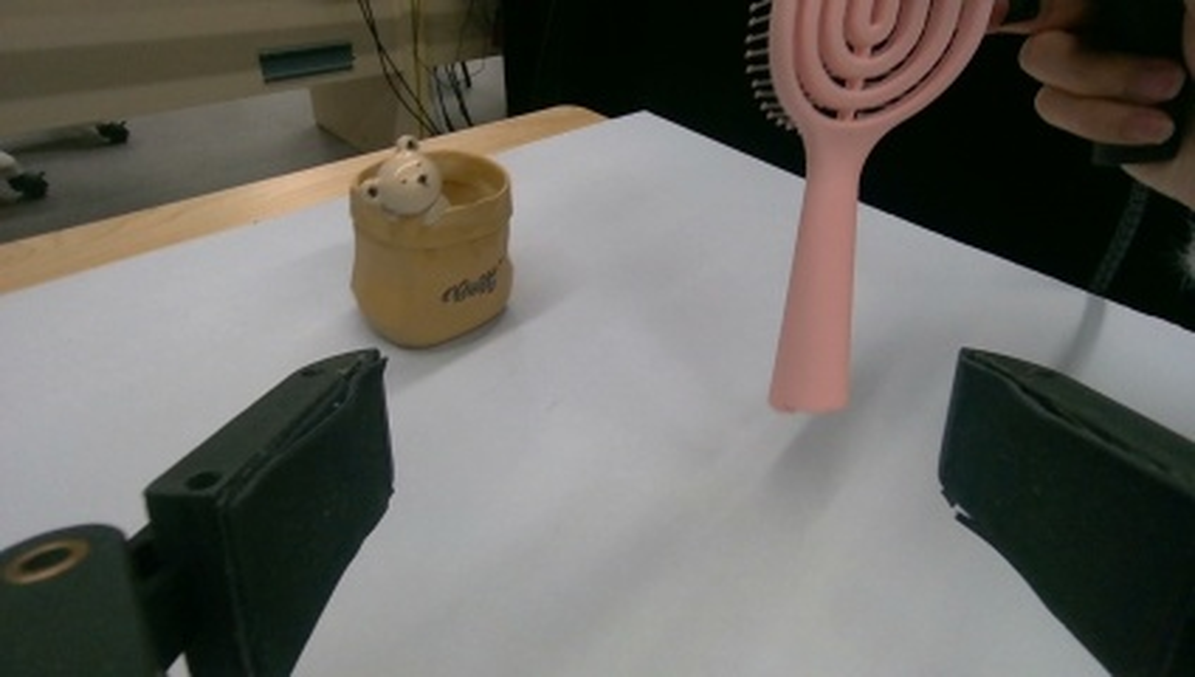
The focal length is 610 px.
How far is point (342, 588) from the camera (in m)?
0.216
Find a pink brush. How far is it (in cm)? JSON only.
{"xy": [863, 55], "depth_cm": 19.1}
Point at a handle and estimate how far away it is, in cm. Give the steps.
Pixel: (810, 373)
Edge pixels: (807, 410), (835, 155)
Size in pixels = sqrt((835 - 807)**2 + (410 - 155)**2) = 257 px
Real size ~ 9.3 cm
Depth = focal length * real size / size in pixels = 610 * 9.3 / 257 = 22.1 cm
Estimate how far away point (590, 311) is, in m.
0.361
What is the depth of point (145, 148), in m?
1.753
